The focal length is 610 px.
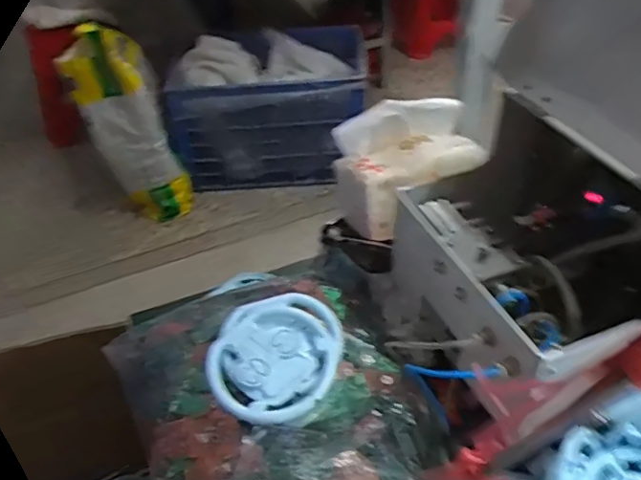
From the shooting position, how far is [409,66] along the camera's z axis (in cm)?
260.5

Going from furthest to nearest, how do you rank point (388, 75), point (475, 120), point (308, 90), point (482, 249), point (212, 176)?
point (388, 75) > point (212, 176) > point (308, 90) > point (475, 120) > point (482, 249)

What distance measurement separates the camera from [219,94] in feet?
5.778

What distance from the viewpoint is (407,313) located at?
2.108 ft

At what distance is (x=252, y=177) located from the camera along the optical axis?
202.4 centimetres

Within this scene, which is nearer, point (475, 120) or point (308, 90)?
point (475, 120)

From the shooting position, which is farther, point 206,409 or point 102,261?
point 102,261

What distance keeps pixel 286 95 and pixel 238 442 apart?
1.447 m

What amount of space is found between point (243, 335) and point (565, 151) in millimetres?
312

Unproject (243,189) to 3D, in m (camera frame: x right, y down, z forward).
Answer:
(-0.261, -0.170, 2.050)

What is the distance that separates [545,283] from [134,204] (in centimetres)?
155.2

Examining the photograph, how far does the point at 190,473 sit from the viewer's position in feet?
1.582

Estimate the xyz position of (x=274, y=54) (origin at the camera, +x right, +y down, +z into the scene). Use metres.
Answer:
(-0.152, -0.610, 1.982)

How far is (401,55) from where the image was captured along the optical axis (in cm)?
257.2

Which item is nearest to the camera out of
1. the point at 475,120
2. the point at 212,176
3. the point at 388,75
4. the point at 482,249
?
the point at 482,249

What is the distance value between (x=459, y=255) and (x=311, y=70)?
151.7 cm

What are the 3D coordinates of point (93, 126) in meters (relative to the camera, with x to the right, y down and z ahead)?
(-0.660, -0.329, 1.755)

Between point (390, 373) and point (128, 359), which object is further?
point (128, 359)

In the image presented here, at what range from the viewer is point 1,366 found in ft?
3.321

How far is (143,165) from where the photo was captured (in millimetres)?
1801

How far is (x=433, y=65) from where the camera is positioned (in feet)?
8.539

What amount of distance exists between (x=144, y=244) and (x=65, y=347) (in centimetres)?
91.9

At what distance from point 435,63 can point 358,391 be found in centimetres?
231.1
